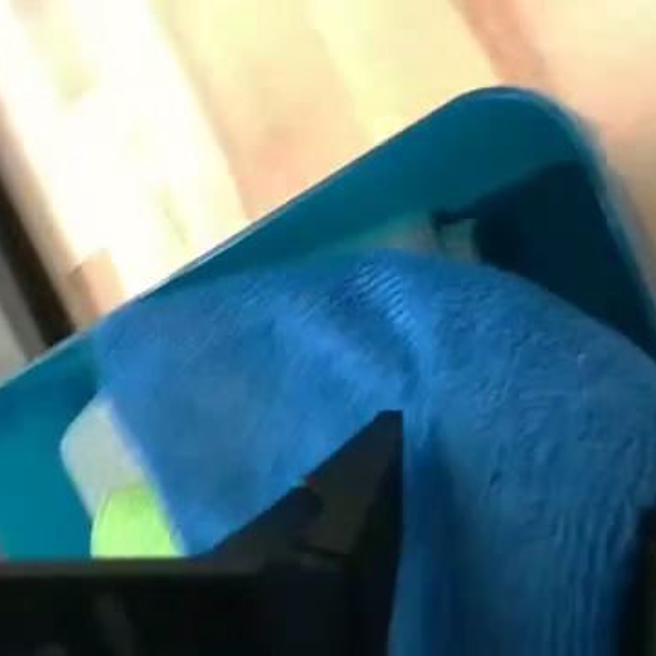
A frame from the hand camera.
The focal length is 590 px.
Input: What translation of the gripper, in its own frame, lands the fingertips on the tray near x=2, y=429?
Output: 16.9 cm to the left, 5.8 cm down and 10.6 cm forward.
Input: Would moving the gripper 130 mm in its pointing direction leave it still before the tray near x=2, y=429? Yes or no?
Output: No.
